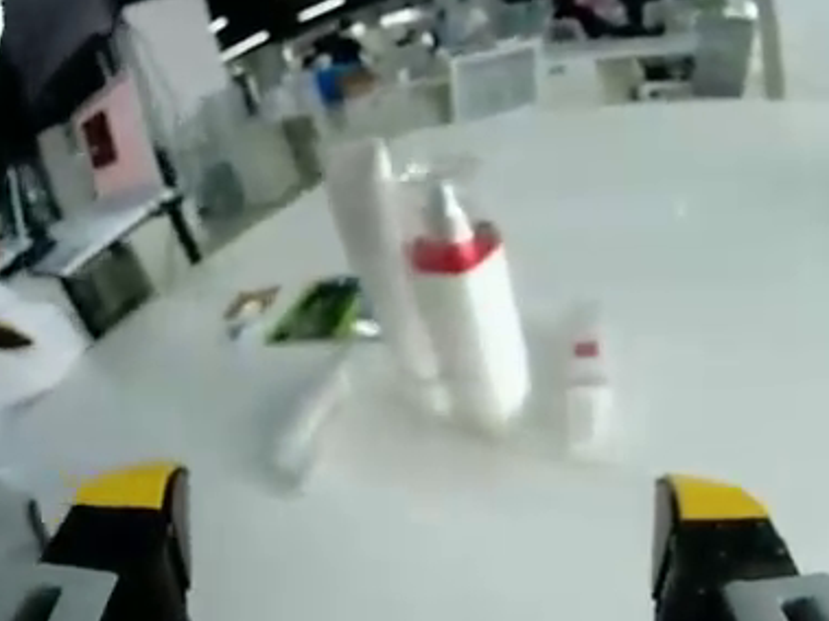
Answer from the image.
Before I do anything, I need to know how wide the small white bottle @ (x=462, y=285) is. 0.048 m.
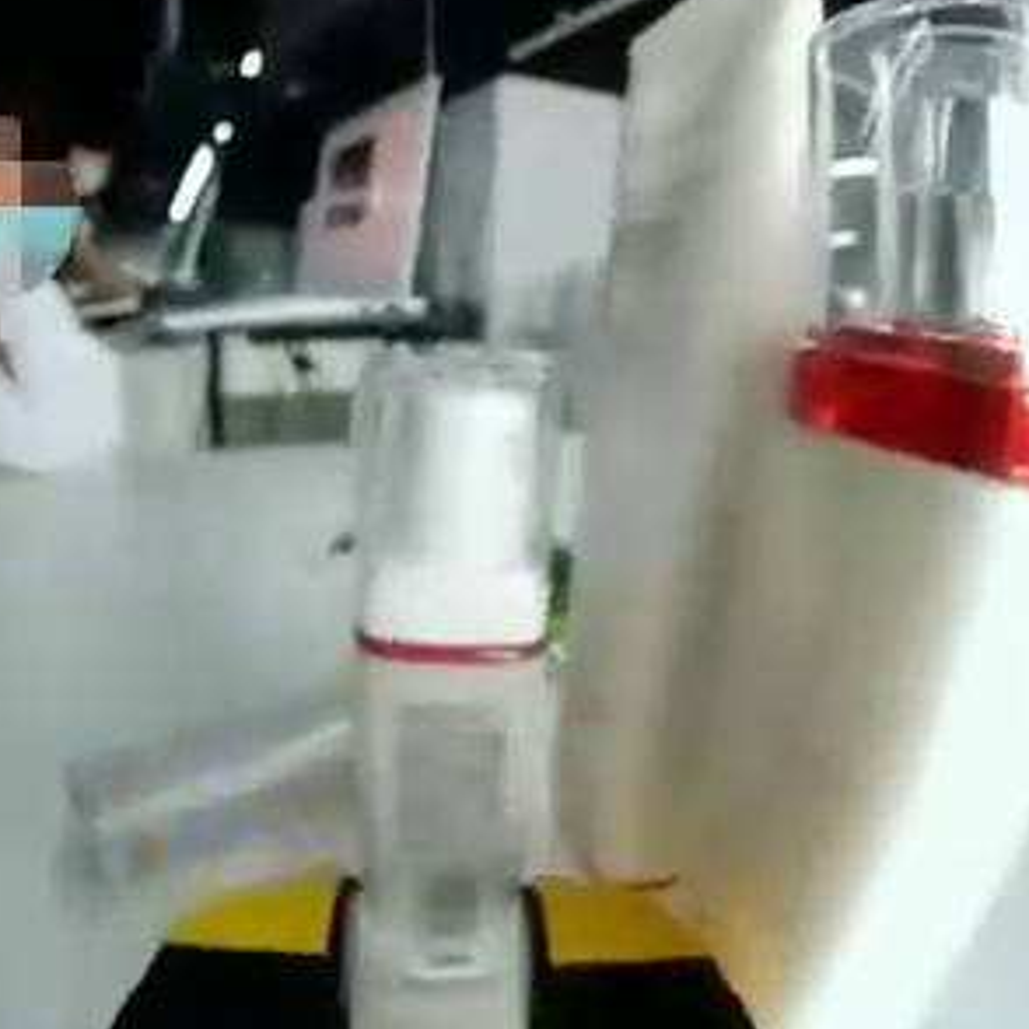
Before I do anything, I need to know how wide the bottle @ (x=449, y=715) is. 0.025 m.
